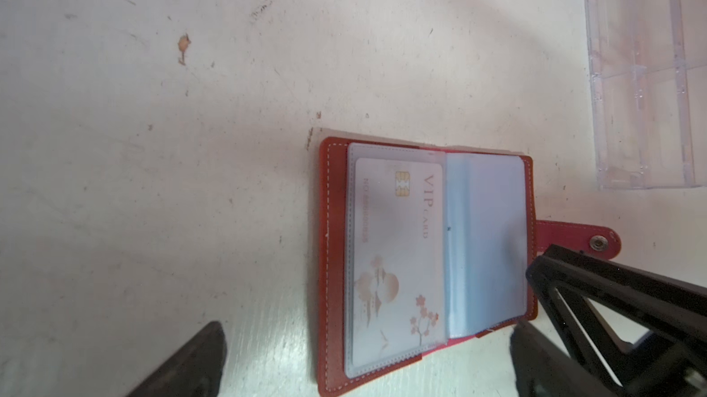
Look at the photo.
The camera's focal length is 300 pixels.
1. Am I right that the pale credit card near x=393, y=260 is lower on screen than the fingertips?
No
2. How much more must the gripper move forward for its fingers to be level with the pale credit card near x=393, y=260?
4.9 cm
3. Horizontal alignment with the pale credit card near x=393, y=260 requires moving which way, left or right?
Right
